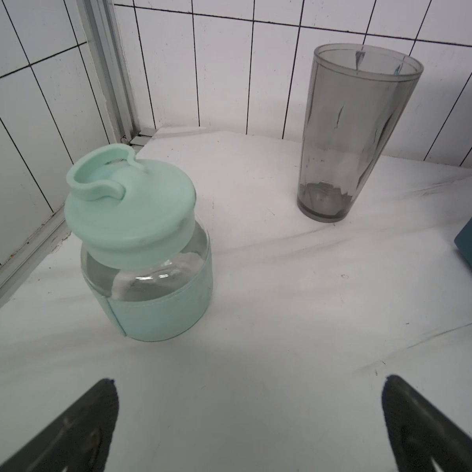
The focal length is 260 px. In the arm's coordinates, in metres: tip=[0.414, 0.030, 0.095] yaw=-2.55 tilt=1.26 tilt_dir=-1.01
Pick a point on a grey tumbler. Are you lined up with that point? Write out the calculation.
Grey tumbler: at (347, 134)
Where the gripper would land, going straight down: (232, 438)
Offset right in the picture ≈ 0.083 m
Offset up in the picture ≈ 0.170 m
Picture right, in the arm's axes = (cos(yaw), sin(yaw)) = (cos(-2.55), sin(-2.55)) = (-0.830, -0.558)
Picture up, in the arm's axes = (-sin(yaw), cos(yaw)) = (0.558, -0.830)
Move = offset right * picture right + offset up * picture up = 0.083 * (-0.830, -0.558) + 0.170 * (0.558, -0.830) = (0.026, -0.187) m
New position = tip + move = (0.414, 0.030) + (0.026, -0.187) = (0.440, -0.157) m
Length of the move = sqrt(0.026^2 + (-0.187)^2) = 0.189 m
Lined up (within 0.02 m)? 0.189 >= 0.02, so no
